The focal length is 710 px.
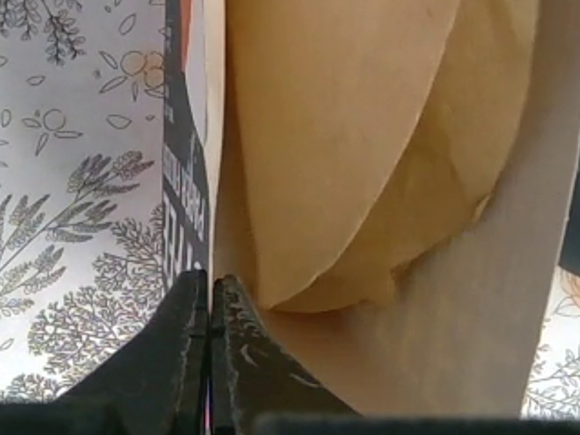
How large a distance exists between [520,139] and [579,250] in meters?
0.19

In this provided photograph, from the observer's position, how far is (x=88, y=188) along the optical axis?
0.879 ft

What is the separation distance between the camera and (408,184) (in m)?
0.15

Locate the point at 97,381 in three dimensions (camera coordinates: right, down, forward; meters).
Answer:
(-0.024, 0.020, 0.086)

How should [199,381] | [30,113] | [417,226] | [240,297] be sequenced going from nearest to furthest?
1. [199,381]
2. [240,297]
3. [417,226]
4. [30,113]

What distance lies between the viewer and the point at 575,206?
0.30m

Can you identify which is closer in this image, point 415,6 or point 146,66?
point 415,6

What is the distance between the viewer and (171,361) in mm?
94

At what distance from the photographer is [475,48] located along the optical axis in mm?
132

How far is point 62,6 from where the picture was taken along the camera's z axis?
252 millimetres

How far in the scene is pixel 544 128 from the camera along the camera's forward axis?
0.14 meters

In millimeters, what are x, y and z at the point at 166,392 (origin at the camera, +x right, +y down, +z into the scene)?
(-15, 21, 83)

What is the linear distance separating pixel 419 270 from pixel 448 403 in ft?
0.10

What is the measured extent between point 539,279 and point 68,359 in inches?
7.83

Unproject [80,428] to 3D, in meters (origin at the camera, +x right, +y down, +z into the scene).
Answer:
(-0.010, 0.010, 0.033)

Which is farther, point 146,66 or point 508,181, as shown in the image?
point 146,66

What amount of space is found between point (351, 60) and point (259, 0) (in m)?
0.02

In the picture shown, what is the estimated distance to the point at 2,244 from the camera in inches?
10.34

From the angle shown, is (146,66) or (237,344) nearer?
(237,344)

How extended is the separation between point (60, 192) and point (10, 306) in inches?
1.95

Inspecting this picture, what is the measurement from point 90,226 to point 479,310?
0.550ft

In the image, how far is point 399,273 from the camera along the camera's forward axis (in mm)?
166

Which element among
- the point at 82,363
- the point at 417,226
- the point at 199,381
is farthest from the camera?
the point at 82,363
